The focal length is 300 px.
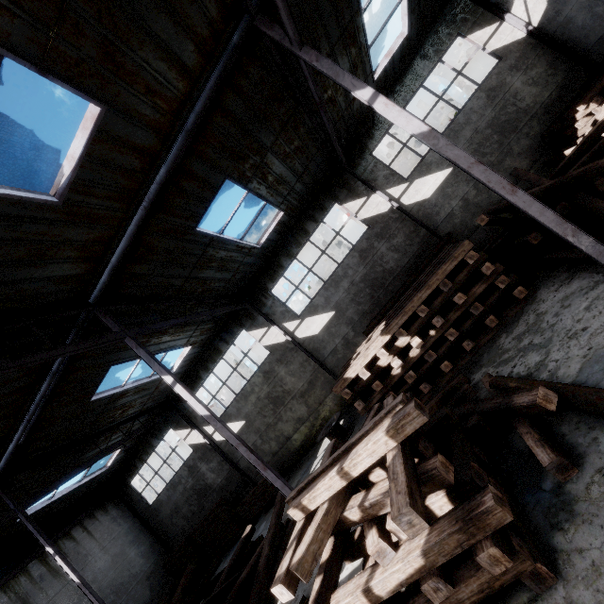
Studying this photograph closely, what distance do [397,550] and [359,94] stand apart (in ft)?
24.4

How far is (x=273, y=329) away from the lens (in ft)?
51.5

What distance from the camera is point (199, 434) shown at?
1733 centimetres

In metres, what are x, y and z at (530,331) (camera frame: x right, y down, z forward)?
(4.69, 0.61, 6.19)

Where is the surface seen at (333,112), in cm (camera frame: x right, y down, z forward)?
(117, -700, 1118)

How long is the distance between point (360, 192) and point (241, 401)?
12.5m

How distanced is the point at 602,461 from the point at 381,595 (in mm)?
2861

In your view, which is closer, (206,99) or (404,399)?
(404,399)

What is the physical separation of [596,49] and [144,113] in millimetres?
15147

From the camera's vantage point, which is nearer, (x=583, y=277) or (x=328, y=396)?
(x=583, y=277)

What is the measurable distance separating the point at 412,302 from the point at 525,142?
9.66 meters

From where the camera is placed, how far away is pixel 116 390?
501 inches

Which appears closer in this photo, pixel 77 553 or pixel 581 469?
pixel 581 469

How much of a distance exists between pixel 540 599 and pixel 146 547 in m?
23.0

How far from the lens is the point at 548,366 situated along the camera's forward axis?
197 inches

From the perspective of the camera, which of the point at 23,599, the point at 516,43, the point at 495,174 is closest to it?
the point at 495,174

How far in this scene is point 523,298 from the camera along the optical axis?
7.23 metres

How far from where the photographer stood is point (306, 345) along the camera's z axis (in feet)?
50.3

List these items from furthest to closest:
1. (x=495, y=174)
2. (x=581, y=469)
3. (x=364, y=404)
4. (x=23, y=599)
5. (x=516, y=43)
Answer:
(x=23, y=599), (x=516, y=43), (x=364, y=404), (x=495, y=174), (x=581, y=469)

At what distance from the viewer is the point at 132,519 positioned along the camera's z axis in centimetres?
1919

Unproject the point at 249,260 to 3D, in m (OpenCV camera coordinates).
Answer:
(-2.41, -1.93, 13.90)

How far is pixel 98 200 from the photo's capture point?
638cm

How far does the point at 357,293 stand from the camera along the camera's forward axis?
14.4 metres
